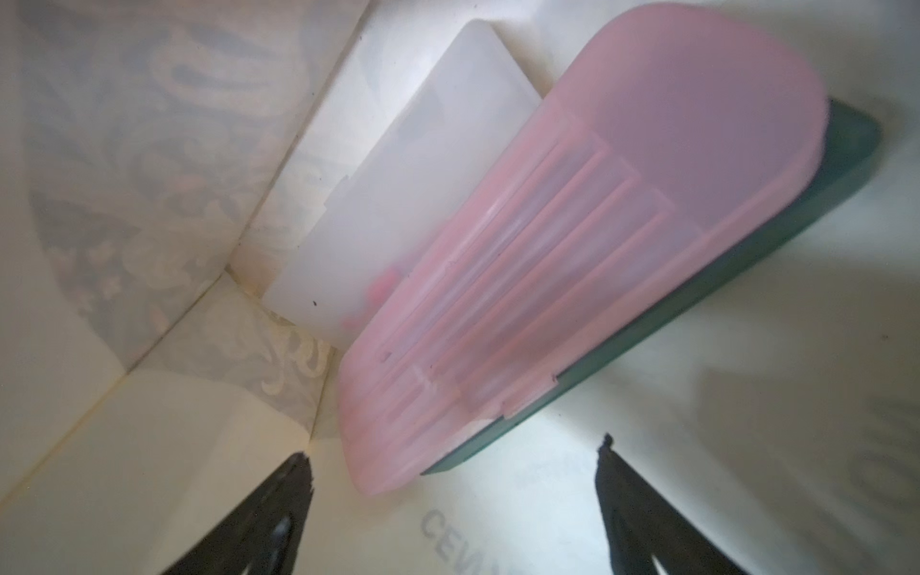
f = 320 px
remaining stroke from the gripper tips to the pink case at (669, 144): 0.04 m
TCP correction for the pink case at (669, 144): 0.06 m to the right and 0.08 m up
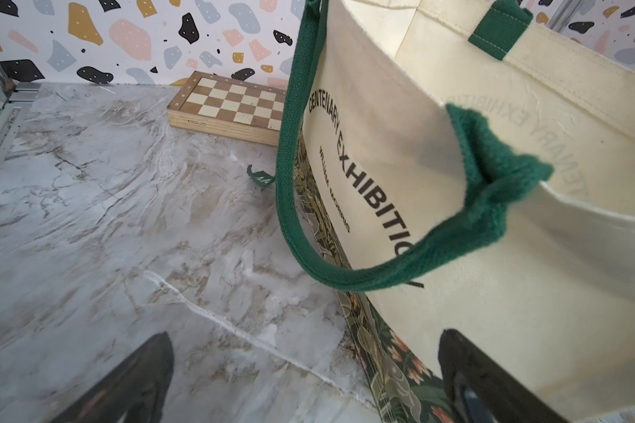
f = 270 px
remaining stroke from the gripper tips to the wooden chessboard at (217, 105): 0.36 m
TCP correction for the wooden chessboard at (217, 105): 0.14 m to the left and 0.02 m up
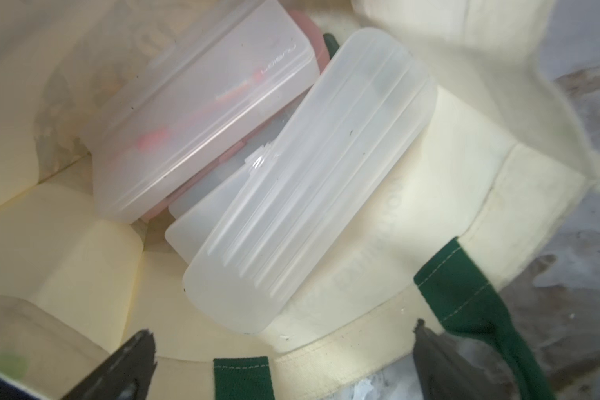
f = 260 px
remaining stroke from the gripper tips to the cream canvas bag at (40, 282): 0.05 m
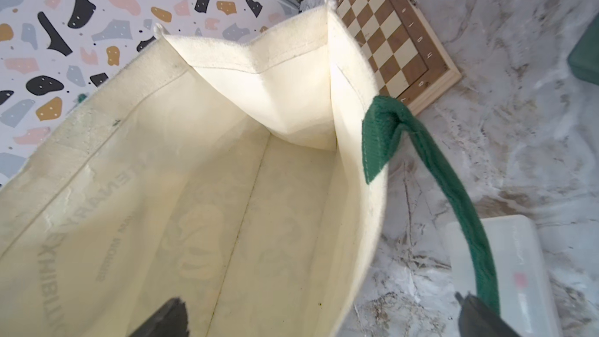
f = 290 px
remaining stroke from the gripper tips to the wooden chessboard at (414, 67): 0.27 m
